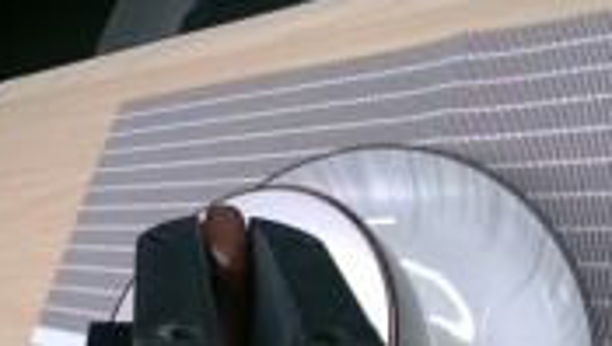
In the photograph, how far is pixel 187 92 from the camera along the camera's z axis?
1.422ft

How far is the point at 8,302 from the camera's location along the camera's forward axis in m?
0.44

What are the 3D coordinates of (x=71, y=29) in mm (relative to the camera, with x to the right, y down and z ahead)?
(-418, -259, 1325)

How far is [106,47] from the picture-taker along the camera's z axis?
1450mm

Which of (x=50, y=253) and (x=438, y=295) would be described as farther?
(x=50, y=253)

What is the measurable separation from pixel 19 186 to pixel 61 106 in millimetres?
63

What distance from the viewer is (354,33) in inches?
14.93

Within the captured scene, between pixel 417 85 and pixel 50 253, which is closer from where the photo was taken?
pixel 417 85

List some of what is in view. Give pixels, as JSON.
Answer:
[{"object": "spoon", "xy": [218, 239]}, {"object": "bowl", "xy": [351, 263]}]

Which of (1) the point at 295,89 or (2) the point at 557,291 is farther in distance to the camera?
(1) the point at 295,89

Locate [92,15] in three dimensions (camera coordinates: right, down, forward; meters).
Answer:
(-0.391, -0.291, 1.370)

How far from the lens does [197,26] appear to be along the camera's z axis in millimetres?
1580

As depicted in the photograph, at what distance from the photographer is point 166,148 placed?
1.379 ft

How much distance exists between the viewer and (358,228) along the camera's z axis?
8.77 inches

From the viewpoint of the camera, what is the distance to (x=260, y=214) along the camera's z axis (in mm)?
253

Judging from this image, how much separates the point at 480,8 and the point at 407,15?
3.5cm

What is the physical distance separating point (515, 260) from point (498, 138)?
0.06 m

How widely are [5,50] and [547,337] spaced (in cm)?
114.0
